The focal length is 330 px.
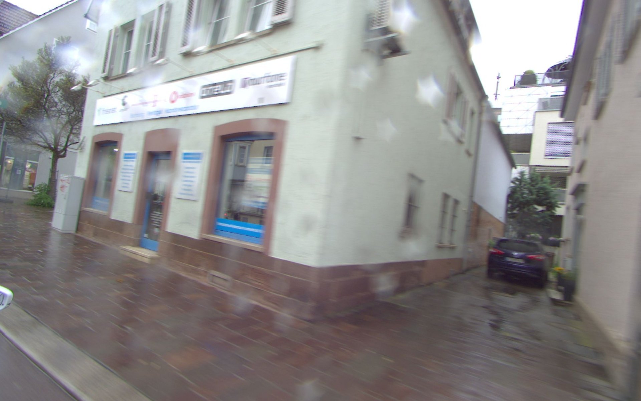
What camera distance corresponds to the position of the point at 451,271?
10365 millimetres

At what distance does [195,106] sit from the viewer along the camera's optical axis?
6.35 meters

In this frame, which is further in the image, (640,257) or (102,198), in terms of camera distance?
(102,198)

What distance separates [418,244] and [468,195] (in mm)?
4946

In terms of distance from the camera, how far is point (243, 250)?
206 inches

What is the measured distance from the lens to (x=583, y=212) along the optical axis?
8.42 metres

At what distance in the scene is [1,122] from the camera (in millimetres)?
13270

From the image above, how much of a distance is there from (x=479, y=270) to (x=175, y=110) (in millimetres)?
12557

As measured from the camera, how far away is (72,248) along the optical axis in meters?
8.88

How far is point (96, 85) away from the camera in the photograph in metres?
7.79

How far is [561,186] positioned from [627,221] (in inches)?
923

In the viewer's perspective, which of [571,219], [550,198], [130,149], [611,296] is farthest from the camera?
[550,198]

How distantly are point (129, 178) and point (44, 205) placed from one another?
37.8 ft

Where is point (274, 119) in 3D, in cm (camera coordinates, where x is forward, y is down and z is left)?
(516, -135, 75)

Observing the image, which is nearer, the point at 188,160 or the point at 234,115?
the point at 234,115

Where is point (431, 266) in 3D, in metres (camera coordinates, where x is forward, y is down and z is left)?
(8.61, 1.44, -2.88)

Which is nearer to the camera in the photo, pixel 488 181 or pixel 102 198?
pixel 102 198

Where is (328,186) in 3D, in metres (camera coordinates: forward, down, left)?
(4.48, -0.30, -0.08)

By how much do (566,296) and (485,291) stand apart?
1.79 meters

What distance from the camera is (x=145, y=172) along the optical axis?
7.30 m

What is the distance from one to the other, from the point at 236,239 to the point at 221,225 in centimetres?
51

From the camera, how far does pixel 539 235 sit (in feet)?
63.7

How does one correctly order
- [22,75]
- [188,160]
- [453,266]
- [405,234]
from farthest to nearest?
[22,75], [453,266], [405,234], [188,160]
